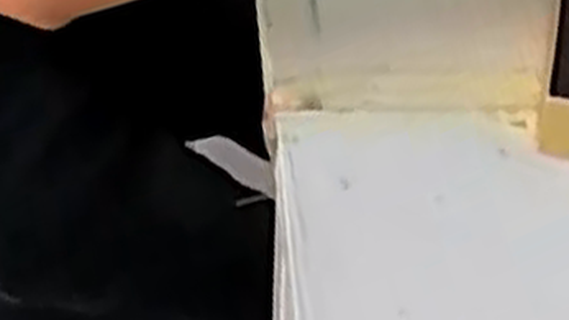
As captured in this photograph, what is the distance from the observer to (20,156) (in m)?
0.754

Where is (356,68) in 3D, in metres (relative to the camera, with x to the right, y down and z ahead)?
(0.032, -0.041, 0.537)

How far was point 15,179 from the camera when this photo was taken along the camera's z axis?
755 mm

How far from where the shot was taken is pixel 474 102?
1.739 ft

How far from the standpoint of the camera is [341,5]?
0.582 m

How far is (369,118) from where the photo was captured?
52.1cm

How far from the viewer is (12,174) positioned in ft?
2.472

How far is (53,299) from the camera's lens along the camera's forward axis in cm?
77.1

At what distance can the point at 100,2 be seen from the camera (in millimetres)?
513

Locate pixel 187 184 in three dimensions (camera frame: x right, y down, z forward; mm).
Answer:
(-63, 16, 784)

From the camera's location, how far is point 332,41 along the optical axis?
553 millimetres
